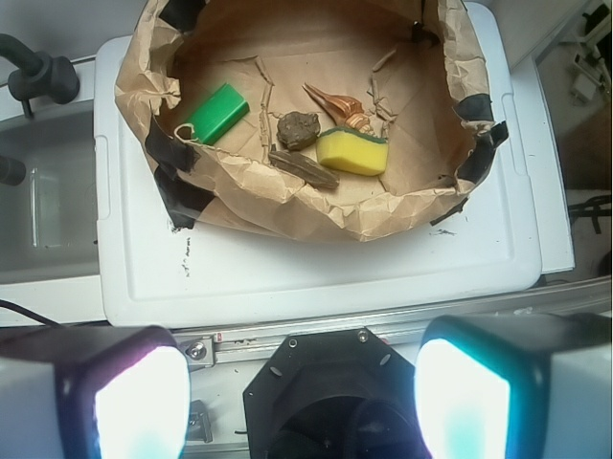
<question>Look at the green block at 218,113: is the seashell to its left or its right in the photo?</question>
<answer>Right.</answer>
<question>The green block at 218,113 stays where it is. Does the white lid need to move up or down in the image to get there?</question>
<answer>Up.</answer>
<question>Hey, quick question: would the grey rock be too wide for the gripper if the fingers open to 20 millimetres?</question>
<answer>Yes.</answer>
<question>Toward the grey rock, does the white lid need to move up or down in the image?</question>
<answer>Up.</answer>
<question>Is the grey rock at a smaller or larger distance from the camera than the brown paper basin at 287,206? Say closer or farther.</question>
<answer>Farther.</answer>
<question>As the image shows it, is the white lid left or right of the green block at 218,113?</question>
<answer>Right.</answer>
<question>The seashell is staying where it is; to get the brown paper basin at 287,206 there, must it go farther from the camera or closer to it?</question>
<answer>Farther.</answer>
